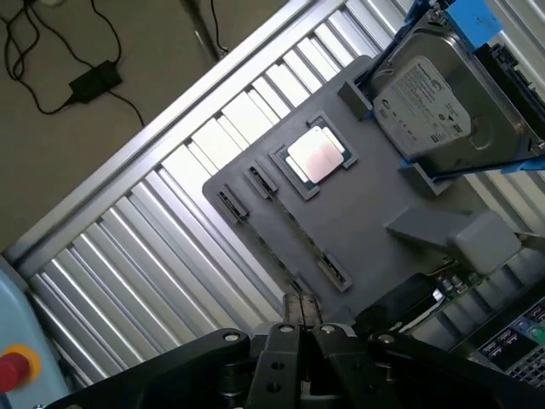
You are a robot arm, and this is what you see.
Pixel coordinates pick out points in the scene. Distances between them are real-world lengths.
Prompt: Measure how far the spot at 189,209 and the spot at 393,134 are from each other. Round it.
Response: About 21 cm apart.

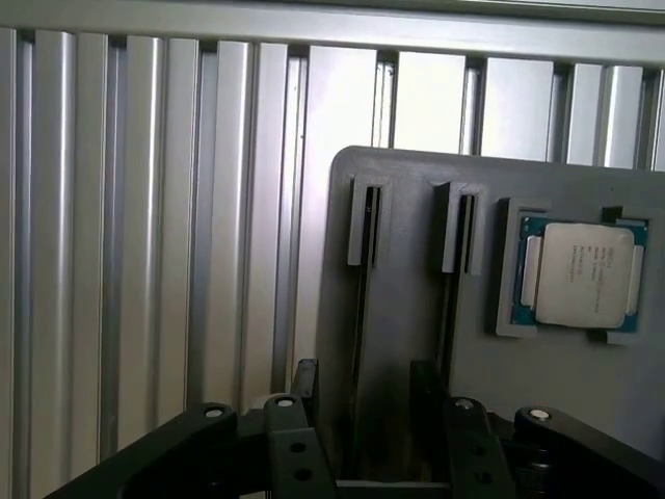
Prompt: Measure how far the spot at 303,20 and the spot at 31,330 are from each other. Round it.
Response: About 19 cm apart.

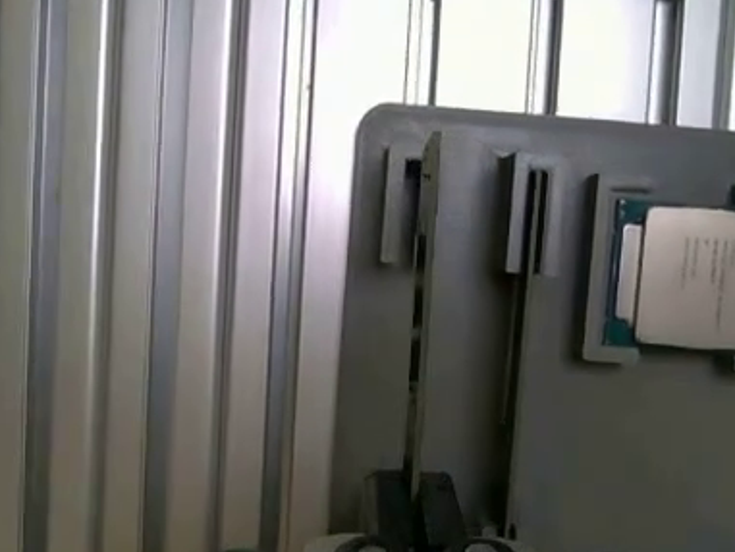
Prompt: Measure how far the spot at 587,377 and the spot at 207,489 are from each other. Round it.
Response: About 13 cm apart.

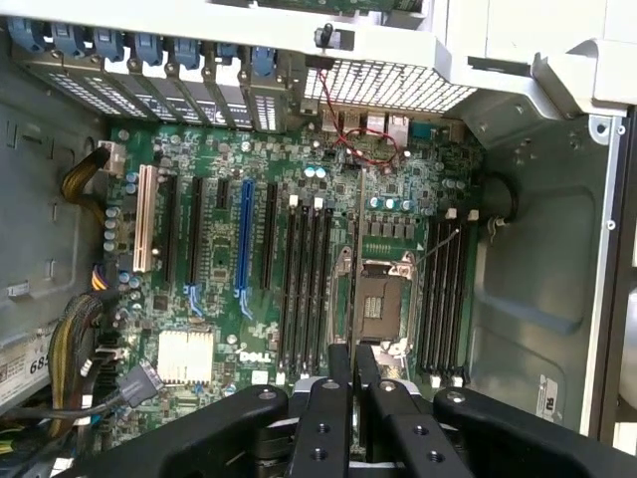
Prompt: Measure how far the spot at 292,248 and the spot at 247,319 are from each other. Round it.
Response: About 7 cm apart.

